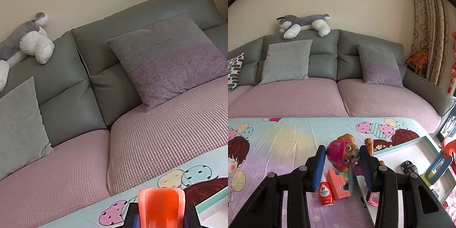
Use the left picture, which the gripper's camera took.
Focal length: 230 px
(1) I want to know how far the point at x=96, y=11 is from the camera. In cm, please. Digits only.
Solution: 125.9
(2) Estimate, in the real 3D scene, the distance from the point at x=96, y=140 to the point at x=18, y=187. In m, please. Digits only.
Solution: 0.355
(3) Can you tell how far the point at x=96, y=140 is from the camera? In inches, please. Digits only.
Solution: 35.3
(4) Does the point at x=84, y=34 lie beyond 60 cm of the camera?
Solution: Yes.
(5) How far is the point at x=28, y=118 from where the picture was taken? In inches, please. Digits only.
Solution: 37.8
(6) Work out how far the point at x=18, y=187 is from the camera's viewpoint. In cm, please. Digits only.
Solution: 73.1
